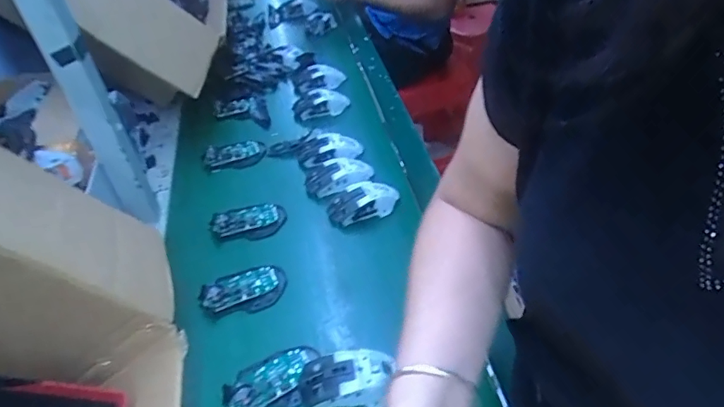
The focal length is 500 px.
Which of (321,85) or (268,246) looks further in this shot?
(321,85)

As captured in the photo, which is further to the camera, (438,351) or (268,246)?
(268,246)

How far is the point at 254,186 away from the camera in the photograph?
33.50 inches

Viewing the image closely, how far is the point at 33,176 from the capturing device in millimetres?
564

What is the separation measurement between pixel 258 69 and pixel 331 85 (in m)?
0.216

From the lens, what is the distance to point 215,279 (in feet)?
2.309

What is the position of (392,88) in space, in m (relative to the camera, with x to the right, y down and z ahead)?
(0.065, -0.243, 1.066)

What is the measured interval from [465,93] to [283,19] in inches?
31.13

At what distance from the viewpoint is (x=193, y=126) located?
0.970m

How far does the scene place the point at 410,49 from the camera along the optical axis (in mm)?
1520

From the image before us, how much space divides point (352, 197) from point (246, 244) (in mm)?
175

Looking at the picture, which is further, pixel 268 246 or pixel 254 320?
pixel 268 246

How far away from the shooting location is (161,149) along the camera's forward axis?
38.85 inches

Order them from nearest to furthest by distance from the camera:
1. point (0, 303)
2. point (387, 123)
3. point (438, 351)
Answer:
point (438, 351) < point (0, 303) < point (387, 123)

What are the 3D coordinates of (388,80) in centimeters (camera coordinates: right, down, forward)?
(5.6, -26.4, 107.9)

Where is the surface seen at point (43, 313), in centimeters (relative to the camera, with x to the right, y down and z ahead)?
(-29.8, 10.3, 47.2)

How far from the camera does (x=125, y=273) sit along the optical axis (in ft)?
2.334

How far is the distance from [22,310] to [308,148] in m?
0.535

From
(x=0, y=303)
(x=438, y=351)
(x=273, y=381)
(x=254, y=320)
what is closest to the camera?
(x=438, y=351)

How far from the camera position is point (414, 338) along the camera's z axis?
364 millimetres

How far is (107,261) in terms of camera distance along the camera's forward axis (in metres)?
0.687

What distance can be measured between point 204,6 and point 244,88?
1.250ft

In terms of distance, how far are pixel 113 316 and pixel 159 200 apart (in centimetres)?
39.2
